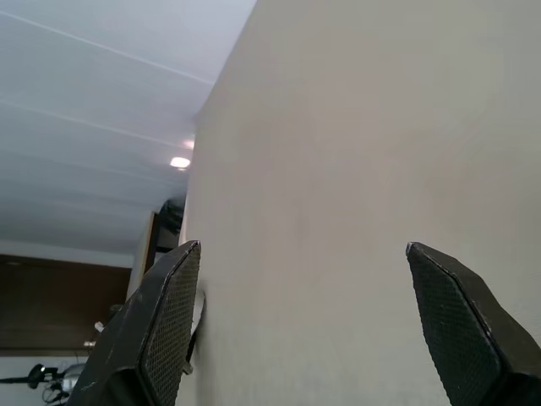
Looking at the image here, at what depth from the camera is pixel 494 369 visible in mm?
63

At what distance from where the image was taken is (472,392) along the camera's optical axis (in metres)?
0.071

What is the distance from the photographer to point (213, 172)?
0.721 metres

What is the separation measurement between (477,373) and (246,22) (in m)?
0.843

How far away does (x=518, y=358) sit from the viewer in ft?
0.203

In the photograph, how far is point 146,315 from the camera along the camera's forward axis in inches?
2.77

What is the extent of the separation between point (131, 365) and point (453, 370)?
7.2 cm

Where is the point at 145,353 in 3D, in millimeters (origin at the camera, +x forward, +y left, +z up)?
(63, 23, -29)

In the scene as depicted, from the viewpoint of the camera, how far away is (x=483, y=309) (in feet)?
0.234

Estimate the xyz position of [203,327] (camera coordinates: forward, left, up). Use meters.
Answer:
(0.577, 0.109, -0.216)

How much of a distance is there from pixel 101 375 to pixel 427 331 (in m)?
0.082

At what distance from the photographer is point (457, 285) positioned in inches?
3.11

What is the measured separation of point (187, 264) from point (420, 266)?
0.221 feet

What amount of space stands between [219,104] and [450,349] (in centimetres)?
78.3

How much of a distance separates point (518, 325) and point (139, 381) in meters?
0.077

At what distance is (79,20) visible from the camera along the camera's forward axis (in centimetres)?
80.9

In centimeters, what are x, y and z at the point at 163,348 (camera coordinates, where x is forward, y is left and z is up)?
(7.2, 2.2, -3.1)

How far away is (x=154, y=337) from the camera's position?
6.7 centimetres
